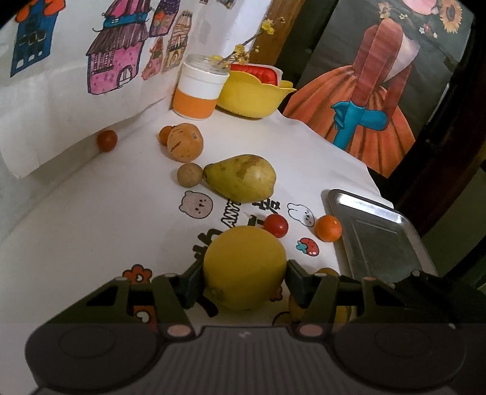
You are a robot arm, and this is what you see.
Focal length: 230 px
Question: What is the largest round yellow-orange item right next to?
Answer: It is right next to the black fingers of my gripper.

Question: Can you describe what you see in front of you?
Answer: I see a white surface with colourful cartoon-like prints, with several round fruit-like items in yellow, orange, red and brown scattered on it. My black gripper is at the bottom, around a large yellow-orange round item. Further back there are some containers, and a grey dish or tray is on the right.

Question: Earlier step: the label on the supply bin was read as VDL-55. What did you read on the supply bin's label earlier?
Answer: The label on the supply bin read VDL-55.

Question: how far apart the printed cloth near (91,227) and the shiny rectangular metal tray near (377,231)
Answer: 14.6 in

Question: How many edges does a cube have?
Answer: A cube has twelve edges.

Question: What is the distance between the camera and the small orange near (328,227)?
Answer: 9.6 in

Question: Could you tell me the width of the speckled green pear near (241,178)?
Answer: 1.9 in

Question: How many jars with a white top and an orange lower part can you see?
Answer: I can see one such jar.

